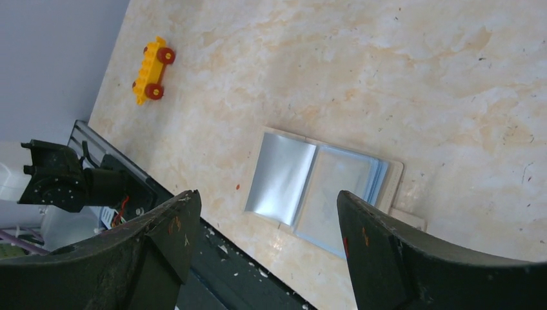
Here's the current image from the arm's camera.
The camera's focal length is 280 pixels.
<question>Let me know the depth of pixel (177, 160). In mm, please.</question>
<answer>429 mm</answer>
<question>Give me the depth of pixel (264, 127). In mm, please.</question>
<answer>338 mm</answer>
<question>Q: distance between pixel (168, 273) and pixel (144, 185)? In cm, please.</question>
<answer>39.0 cm</answer>
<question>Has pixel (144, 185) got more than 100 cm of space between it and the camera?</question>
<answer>No</answer>
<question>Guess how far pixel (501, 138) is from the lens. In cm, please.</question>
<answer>21.0 cm</answer>
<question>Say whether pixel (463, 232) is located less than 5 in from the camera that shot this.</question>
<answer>No</answer>
